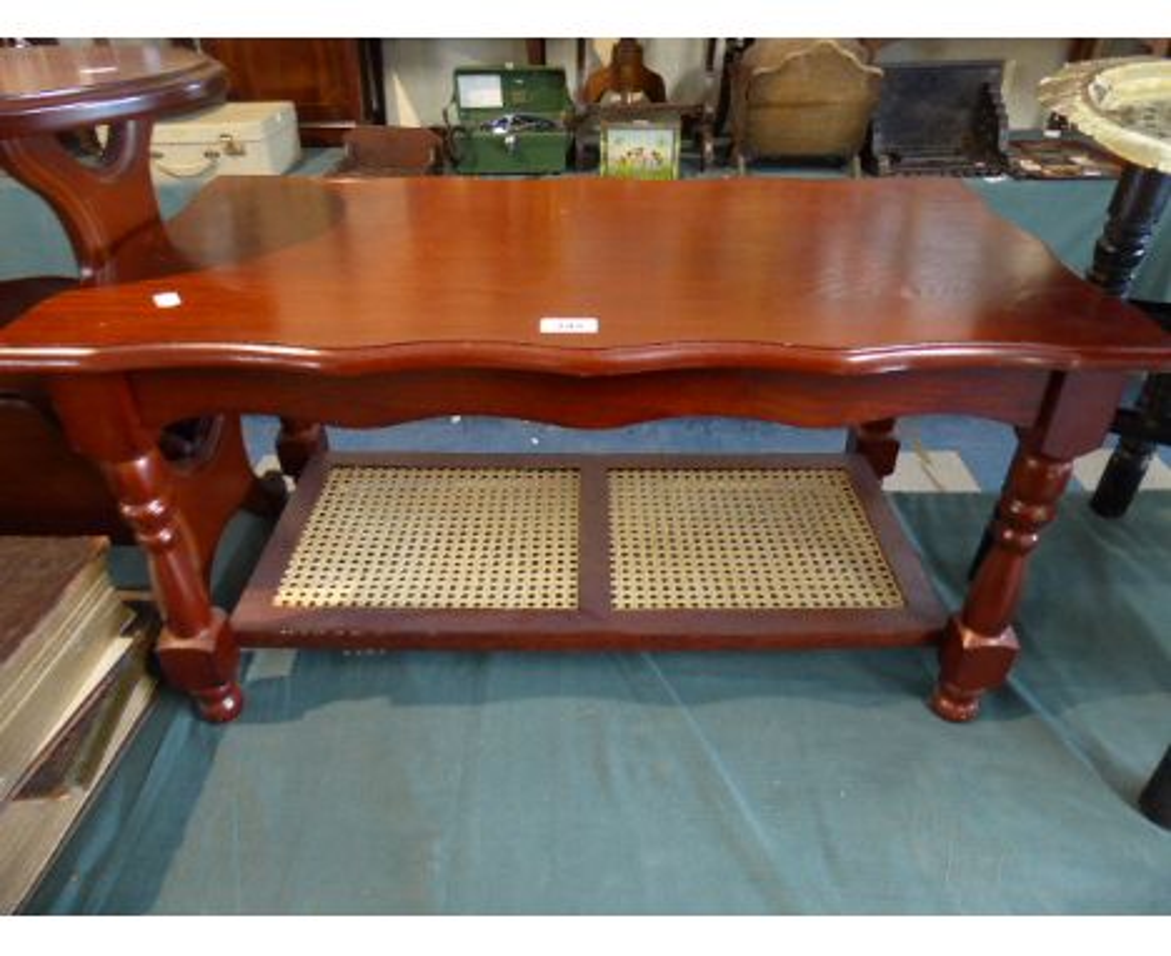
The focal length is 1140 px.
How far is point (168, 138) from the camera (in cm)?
151.6
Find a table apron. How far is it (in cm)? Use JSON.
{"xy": [594, 399], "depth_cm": 89.5}
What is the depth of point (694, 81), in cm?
168.9
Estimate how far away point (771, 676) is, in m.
1.131
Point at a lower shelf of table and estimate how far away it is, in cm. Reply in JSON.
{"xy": [589, 554], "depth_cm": 115.4}
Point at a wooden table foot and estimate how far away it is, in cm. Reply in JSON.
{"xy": [206, 669], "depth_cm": 104.5}
